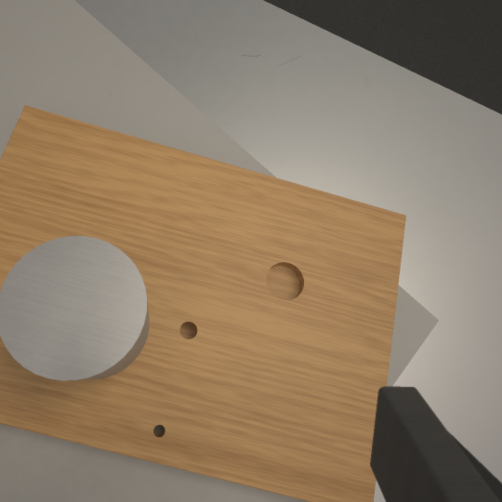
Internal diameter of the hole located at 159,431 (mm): 5
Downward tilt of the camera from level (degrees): 69
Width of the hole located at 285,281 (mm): 19
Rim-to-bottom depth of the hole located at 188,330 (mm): 10
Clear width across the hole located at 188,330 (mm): 8
